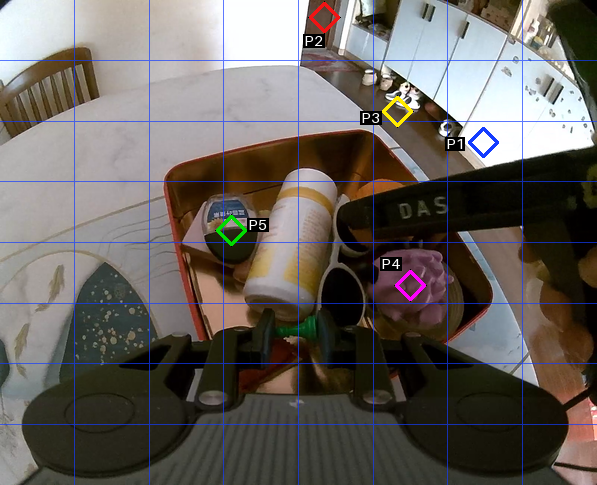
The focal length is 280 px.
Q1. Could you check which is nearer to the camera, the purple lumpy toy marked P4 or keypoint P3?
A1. the purple lumpy toy marked P4

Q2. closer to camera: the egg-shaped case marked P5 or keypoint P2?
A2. the egg-shaped case marked P5

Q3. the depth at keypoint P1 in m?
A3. about 1.448 metres

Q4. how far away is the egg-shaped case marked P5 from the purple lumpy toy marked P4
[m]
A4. about 0.115 metres

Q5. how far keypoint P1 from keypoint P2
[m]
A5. about 1.993 metres

